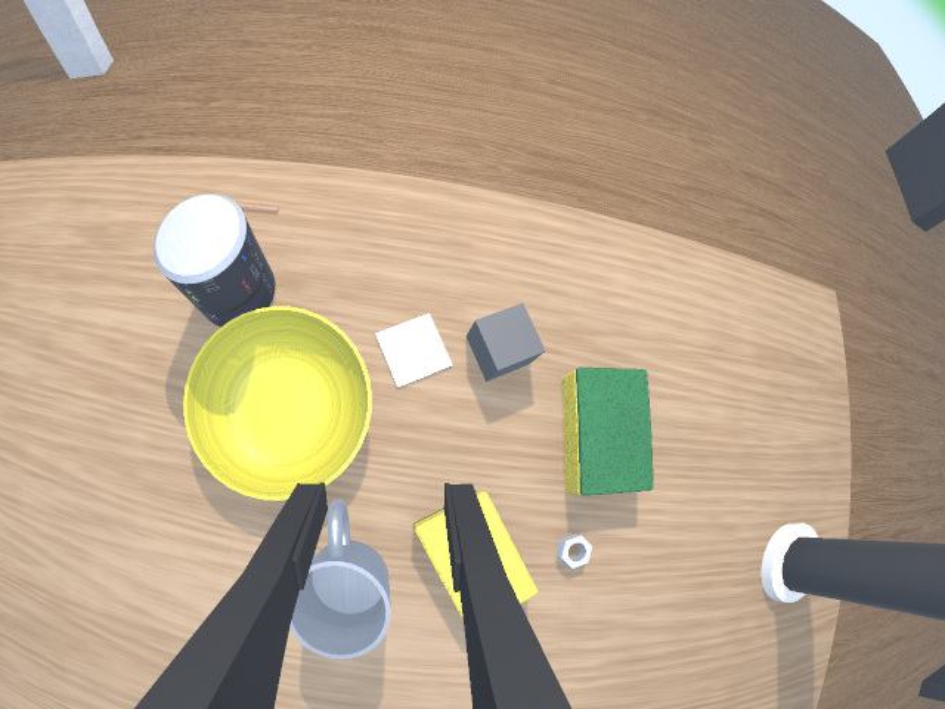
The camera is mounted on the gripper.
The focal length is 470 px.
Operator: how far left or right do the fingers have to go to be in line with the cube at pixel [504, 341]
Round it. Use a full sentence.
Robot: The lateral move that lines the hand up with the cube at pixel [504, 341] is 8 centimetres right.
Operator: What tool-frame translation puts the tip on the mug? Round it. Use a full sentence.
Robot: Seen from the gripper's frame, the fingertips reach the mug by moving 5 centimetres left, 19 centimetres down and 17 centimetres forward.
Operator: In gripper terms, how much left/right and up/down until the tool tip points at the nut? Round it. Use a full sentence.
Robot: In the plane perpendicular to the gripper's axis, the tool must move to align with the nut by 15 centimetres right and 17 centimetres down.
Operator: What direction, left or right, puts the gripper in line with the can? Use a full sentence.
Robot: In this image, the can sits on the gripper's left.
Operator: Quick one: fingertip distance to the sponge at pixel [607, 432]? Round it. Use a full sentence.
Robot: The Euclidean distance from the gripper fingertips to the sponge at pixel [607, 432] is 28 centimetres.
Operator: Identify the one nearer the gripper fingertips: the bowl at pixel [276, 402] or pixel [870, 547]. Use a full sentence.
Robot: Between the bowl and pixel [870, 547], the end effector is closest to the bowl.
